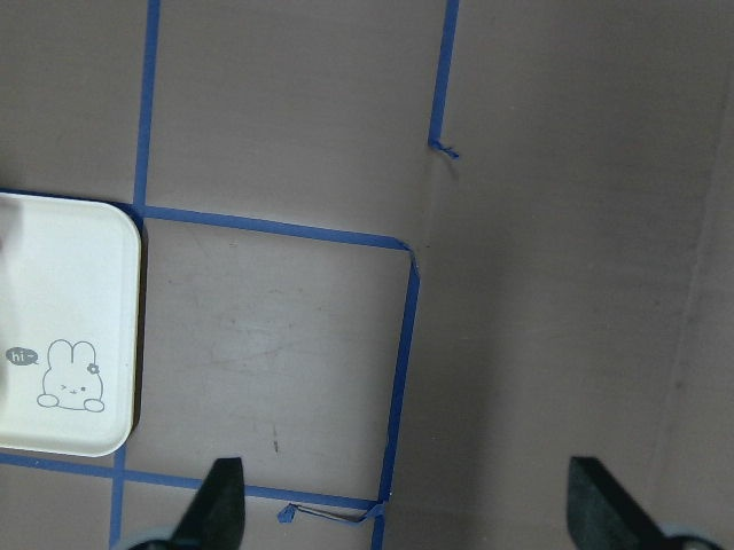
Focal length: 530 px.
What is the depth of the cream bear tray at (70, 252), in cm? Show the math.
Real size: about 22.8 cm
Edge pixels: (70, 201), (70, 453)
Size in the image = 453 - 201 = 252 px
Depth = focal length * real size / size in the image = 530 * 22.8 / 252 = 48.0 cm
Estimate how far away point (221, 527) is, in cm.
12.3
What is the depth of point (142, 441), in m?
0.48
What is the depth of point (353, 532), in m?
0.49
